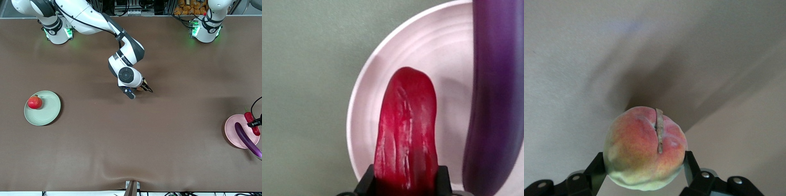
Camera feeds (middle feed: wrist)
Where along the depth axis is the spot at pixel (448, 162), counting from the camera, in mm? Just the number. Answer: 212
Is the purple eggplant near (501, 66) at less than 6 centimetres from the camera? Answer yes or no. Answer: no
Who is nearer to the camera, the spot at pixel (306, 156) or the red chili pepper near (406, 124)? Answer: red chili pepper near (406, 124)
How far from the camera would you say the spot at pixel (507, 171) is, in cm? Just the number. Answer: 17.1
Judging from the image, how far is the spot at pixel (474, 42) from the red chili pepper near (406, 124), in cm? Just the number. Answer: 7.2
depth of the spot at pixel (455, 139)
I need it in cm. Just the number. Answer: 20.8
